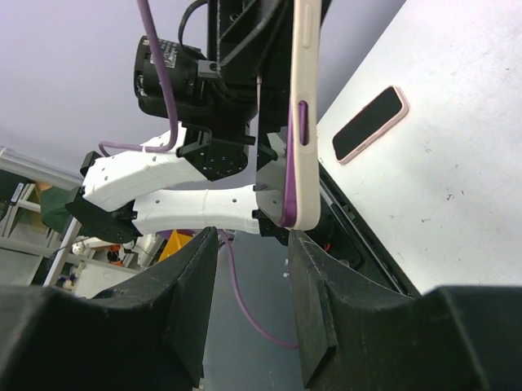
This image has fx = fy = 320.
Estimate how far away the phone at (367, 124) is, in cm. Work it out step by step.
Real size ≈ 15.1 cm
Opposite edges: (334, 151), (404, 95)
Size in the image = √((404 − 334)² + (151 − 95)²) = 90 px
Distance from the camera = focal length × real size / size in the image = 320 × 15.1 / 90 = 53.7 cm
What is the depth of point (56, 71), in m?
0.582
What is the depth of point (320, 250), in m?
0.112
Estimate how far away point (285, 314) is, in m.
0.581
